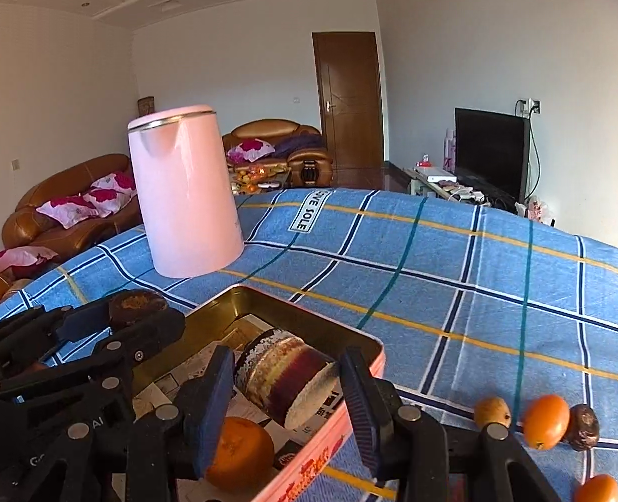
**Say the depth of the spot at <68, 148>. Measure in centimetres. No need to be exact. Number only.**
246

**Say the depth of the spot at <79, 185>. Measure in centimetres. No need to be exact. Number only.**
218

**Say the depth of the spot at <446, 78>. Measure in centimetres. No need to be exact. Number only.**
212

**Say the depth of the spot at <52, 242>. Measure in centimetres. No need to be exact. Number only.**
146

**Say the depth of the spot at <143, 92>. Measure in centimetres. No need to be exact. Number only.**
360

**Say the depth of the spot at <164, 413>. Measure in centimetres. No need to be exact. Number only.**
6

